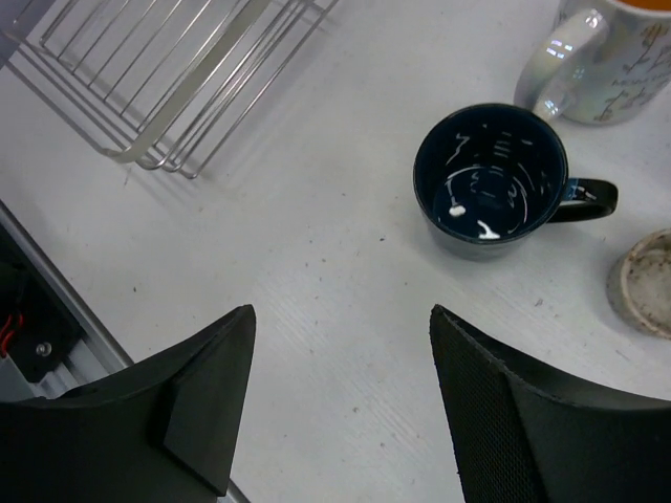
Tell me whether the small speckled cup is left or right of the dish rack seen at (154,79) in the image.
right
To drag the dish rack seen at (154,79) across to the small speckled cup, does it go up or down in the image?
down
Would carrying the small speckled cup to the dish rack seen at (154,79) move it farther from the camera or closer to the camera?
farther
